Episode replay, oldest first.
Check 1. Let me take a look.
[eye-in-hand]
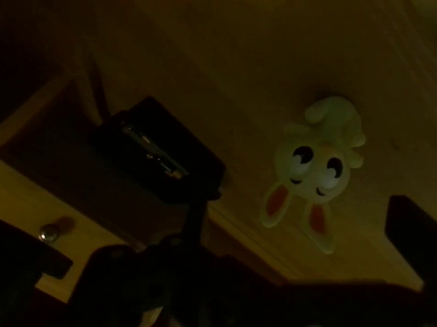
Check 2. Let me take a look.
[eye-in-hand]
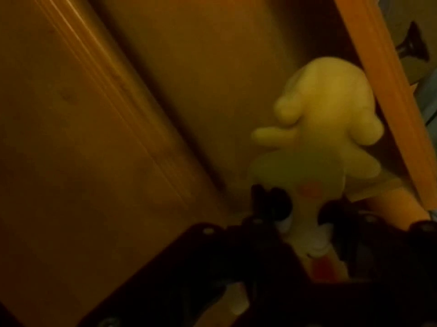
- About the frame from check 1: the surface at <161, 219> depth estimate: 56.3cm.
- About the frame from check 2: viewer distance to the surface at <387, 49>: 18.6cm.
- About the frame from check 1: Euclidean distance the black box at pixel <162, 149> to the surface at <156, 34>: 14.3cm.
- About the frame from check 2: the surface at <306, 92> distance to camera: 17.4cm.
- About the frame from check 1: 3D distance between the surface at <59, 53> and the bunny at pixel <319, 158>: 36.0cm.
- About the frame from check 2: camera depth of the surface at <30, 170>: 26.1cm.
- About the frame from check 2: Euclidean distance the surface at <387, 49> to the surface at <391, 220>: 45.9cm.
